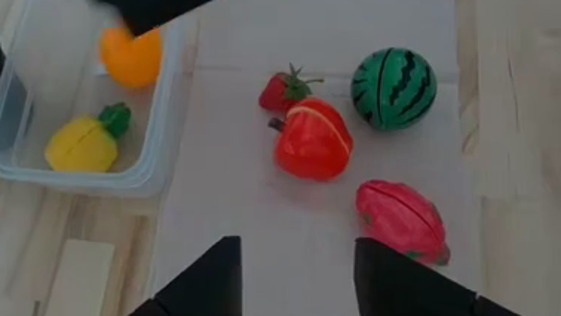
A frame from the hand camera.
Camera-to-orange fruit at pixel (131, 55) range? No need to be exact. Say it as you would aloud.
fifteen inches
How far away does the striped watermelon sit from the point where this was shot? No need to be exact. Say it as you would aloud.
fourteen inches
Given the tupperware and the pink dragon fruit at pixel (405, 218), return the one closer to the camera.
the pink dragon fruit
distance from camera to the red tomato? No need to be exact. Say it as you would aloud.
fourteen inches
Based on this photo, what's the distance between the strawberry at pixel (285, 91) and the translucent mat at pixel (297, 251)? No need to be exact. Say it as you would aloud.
five inches
